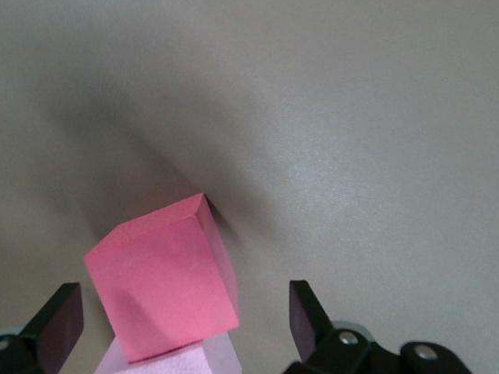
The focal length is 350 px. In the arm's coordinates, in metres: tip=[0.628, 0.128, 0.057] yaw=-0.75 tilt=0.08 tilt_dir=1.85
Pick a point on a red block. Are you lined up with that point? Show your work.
Red block: at (164, 288)
Spot straight below the gripper: (186, 286)
Gap right in the picture ≈ -0.010 m
Gap up in the picture ≈ -0.001 m
Picture right, in the arm's axes = (cos(yaw), sin(yaw)) = (cos(-0.75), sin(-0.75)) = (0.732, -0.682)
Picture up, in the arm's axes = (-sin(yaw), cos(yaw)) = (0.682, 0.732)
Move = gap right · picture right + gap up · picture up = -0.010 · (0.732, -0.682) + (-0.001) · (0.682, 0.732) = (-0.008, 0.006) m
Target = tip + move = (0.628, 0.128) + (-0.008, 0.006) = (0.620, 0.134) m
Length of the move = √((-0.008)² + 0.006²) = 0.010 m
Lined up (within 0.02 m)? 0.010 < 0.02, so yes
